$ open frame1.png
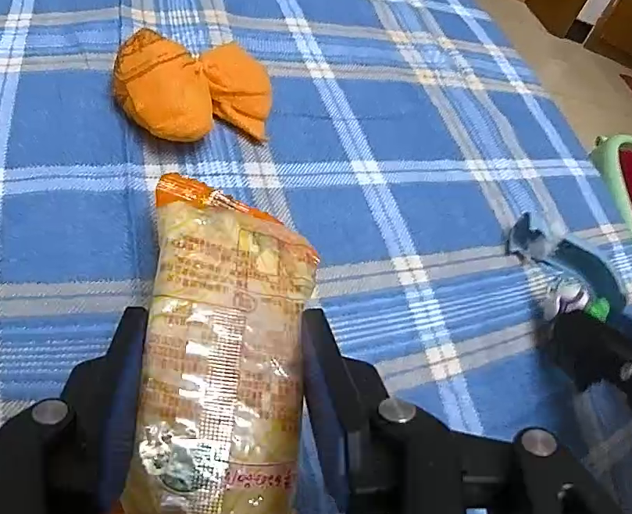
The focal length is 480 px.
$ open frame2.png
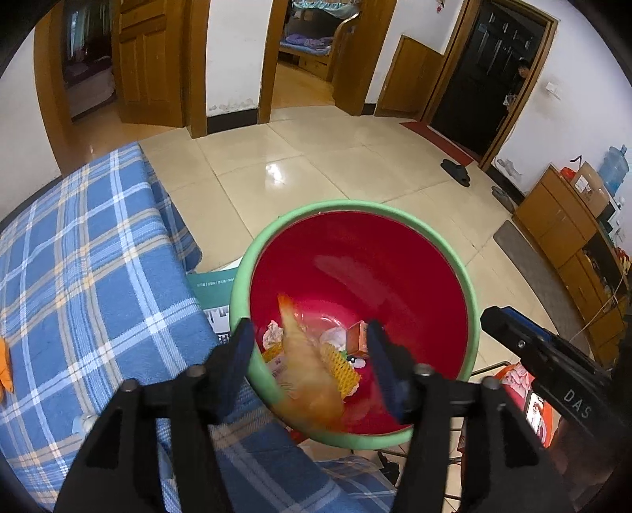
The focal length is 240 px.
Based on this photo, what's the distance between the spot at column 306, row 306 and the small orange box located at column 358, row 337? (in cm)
11.0
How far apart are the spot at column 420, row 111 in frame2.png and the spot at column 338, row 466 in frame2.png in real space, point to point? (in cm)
298.1
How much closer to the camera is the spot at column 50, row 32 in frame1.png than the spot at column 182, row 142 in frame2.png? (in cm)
103.3
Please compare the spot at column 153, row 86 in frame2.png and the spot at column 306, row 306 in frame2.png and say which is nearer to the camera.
spot at column 306, row 306 in frame2.png
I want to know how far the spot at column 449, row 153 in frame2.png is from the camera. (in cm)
185.0
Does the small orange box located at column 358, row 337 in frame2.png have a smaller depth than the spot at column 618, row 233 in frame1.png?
No
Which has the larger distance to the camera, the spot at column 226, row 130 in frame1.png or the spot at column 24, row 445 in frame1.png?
spot at column 226, row 130 in frame1.png
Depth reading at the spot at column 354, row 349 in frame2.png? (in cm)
35.6
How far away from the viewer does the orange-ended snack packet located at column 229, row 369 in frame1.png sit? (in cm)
10.4
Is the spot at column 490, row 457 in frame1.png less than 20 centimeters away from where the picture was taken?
Yes
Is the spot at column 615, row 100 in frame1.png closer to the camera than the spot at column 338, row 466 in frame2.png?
No
